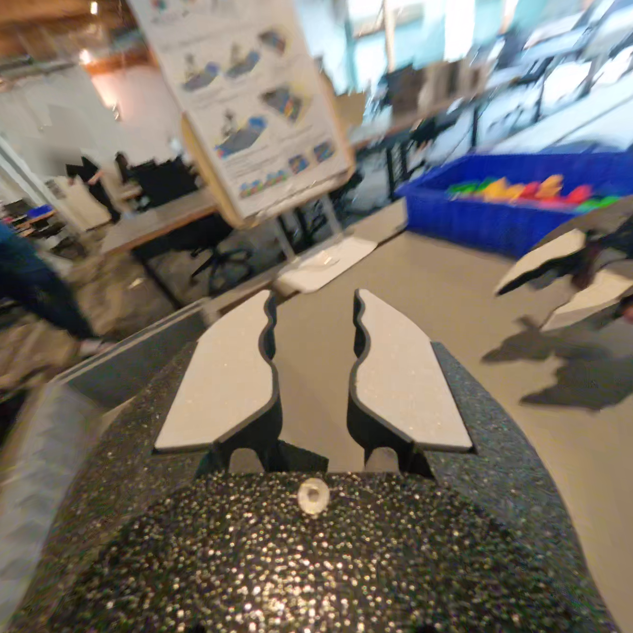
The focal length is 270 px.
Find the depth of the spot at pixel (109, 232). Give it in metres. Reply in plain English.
Relative to the camera, the spot at pixel (109, 232) sits at a depth of 1.76 m.
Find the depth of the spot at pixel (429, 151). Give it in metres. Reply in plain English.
Relative to the camera, the spot at pixel (429, 151) sits at a depth of 3.06 m.
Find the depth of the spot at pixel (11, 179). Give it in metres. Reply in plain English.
Relative to the camera, the spot at pixel (11, 179) sits at a depth of 4.45 m.
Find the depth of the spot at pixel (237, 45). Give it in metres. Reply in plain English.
Relative to the camera, the spot at pixel (237, 45) sits at a depth of 0.49 m.
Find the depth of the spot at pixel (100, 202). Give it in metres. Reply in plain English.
Relative to the camera, the spot at pixel (100, 202) sits at a depth of 4.14 m.
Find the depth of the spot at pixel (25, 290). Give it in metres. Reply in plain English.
Relative to the camera, the spot at pixel (25, 290) sits at a depth of 1.72 m.
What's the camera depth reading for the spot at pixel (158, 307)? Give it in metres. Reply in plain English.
The spot at pixel (158, 307) lies at roughly 2.46 m from the camera.
